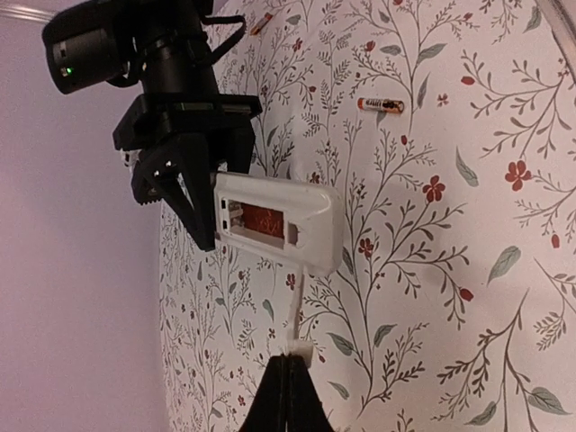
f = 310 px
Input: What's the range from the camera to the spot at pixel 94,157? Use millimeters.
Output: 592
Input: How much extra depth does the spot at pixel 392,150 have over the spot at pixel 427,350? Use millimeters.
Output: 43
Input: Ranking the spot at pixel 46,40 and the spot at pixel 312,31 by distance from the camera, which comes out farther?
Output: spot at pixel 312,31
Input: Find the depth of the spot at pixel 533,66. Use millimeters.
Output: 146
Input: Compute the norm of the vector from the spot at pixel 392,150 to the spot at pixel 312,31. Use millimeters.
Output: 195
